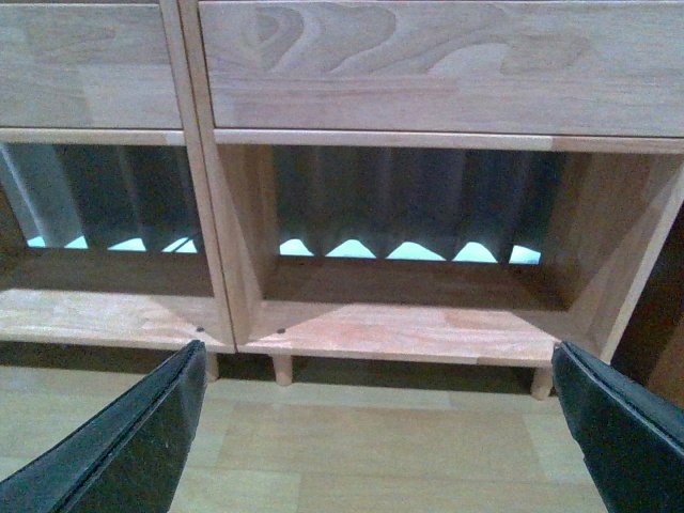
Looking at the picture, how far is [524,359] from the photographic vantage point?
0.671 meters

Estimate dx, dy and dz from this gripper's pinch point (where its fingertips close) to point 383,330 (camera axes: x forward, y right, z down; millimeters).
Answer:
(629, 62, 96)

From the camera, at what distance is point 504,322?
749 mm

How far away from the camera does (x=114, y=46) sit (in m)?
0.445

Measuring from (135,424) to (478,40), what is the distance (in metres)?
0.464

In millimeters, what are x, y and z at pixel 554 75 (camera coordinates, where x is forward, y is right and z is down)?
(436, 219, -193)

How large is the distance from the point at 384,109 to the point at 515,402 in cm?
56.9

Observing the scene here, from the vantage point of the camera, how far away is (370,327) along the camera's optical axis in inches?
29.04

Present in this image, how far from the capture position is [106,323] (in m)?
0.745

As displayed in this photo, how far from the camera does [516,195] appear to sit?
80.5 centimetres

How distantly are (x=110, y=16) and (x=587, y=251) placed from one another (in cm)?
72.0

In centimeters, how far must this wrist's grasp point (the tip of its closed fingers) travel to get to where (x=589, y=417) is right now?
4.6

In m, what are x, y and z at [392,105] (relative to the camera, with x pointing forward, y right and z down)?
(0.460, 0.055, -0.169)

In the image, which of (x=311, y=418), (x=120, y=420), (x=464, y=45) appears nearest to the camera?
(x=120, y=420)

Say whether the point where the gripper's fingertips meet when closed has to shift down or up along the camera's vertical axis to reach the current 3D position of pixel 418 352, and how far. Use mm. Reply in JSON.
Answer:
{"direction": "down", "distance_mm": 124}

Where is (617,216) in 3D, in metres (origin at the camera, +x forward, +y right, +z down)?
(0.602, 0.392, -0.064)

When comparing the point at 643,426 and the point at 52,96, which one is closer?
the point at 643,426

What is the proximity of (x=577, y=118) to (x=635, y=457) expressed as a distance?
1.543ft

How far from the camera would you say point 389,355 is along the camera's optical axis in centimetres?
68.4

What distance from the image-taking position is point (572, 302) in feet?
2.398

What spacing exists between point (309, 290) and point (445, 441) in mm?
355

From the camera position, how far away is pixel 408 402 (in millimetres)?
751

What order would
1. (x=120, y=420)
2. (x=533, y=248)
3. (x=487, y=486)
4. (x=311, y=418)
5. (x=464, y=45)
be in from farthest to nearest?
1. (x=533, y=248)
2. (x=311, y=418)
3. (x=487, y=486)
4. (x=464, y=45)
5. (x=120, y=420)

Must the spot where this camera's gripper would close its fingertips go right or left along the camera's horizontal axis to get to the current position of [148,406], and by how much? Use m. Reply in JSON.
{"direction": "left", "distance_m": 0.043}

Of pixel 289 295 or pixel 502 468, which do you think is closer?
pixel 502 468

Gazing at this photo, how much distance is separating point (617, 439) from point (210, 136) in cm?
49.8
